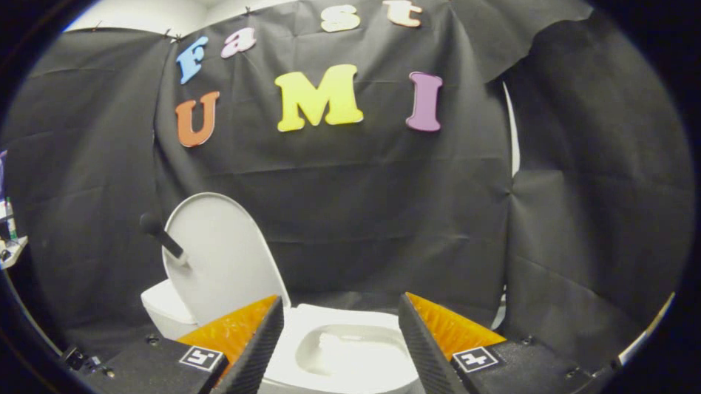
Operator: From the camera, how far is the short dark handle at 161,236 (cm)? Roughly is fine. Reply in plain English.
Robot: Estimated at 33cm.
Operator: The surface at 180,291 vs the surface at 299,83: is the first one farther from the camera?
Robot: No
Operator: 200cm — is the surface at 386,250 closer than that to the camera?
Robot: Yes
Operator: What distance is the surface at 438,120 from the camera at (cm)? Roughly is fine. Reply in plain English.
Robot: It's 94cm away.
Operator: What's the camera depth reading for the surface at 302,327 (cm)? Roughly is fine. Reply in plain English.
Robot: It's roughly 52cm from the lens.
